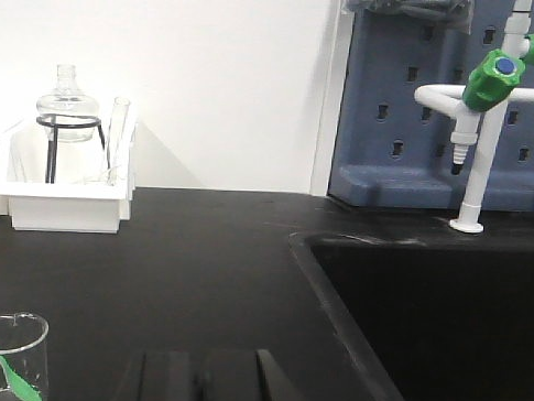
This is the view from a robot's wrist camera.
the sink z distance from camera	0.76 metres
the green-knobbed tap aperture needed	0.04 metres
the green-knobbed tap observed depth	0.50 metres
